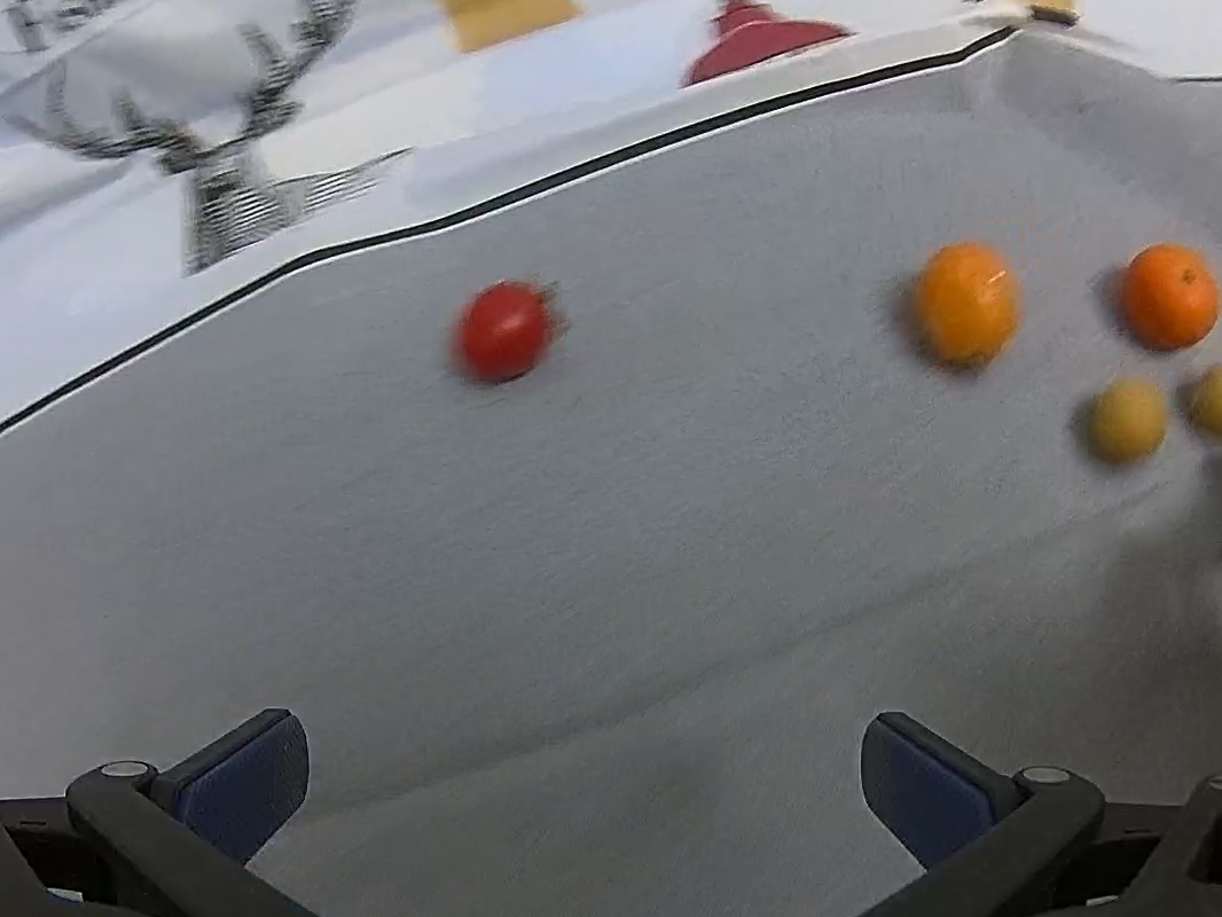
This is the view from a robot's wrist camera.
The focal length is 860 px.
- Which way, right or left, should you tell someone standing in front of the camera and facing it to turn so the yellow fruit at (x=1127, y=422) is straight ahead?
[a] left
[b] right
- a
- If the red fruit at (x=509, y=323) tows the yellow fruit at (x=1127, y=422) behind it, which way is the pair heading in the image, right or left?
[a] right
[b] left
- b
